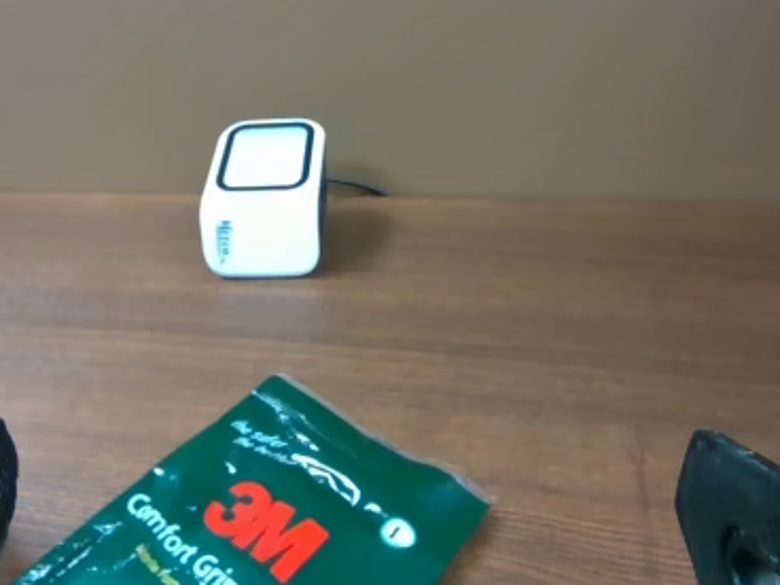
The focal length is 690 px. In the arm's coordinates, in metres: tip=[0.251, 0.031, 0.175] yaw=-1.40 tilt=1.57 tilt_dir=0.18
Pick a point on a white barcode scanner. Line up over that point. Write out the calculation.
White barcode scanner: pixel (261, 210)
Going straight down, the gripper lands: below the picture
Offset right in the picture: about -0.076 m
Offset up in the picture: about 0.385 m
Picture right, in the arm's axes = (cos(yaw), sin(yaw)) = (cos(-1.40), sin(-1.40)) = (0.170, -0.985)
Picture up, in the arm's axes = (-sin(yaw), cos(yaw)) = (0.985, 0.170)
Move = offset right * picture right + offset up * picture up = -0.076 * (0.170, -0.985) + 0.385 * (0.985, 0.170) = (0.366, 0.140) m
Goal = tip + move = (0.251, 0.031) + (0.366, 0.140) = (0.617, 0.171) m
Length of the move = sqrt(0.366^2 + 0.140^2) = 0.392 m
Lined up to begin with (within 0.02 m)? 0.392 >= 0.02, so no
